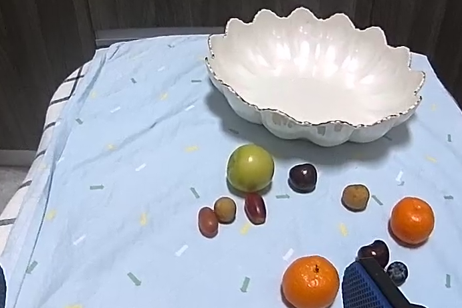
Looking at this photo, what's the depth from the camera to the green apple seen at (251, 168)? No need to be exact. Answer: Maybe 40 centimeters.
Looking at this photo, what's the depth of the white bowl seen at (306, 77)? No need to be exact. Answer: Maybe 57 centimeters.
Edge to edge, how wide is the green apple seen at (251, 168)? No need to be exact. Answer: I'd estimate 5 centimeters.
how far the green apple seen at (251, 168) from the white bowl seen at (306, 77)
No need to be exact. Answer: It's about 24 centimeters.
